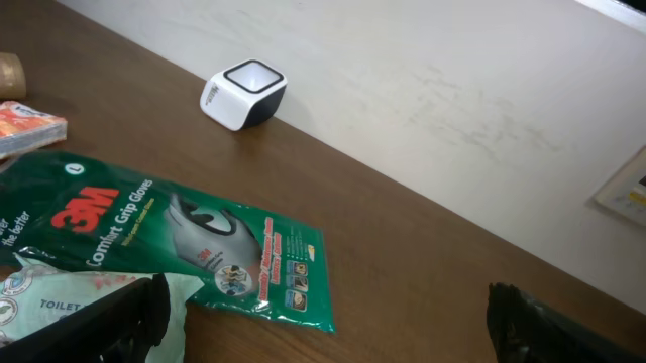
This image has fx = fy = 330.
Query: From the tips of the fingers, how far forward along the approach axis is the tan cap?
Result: 288 mm in the pointing direction.
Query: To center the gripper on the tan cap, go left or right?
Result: Left, no doubt.
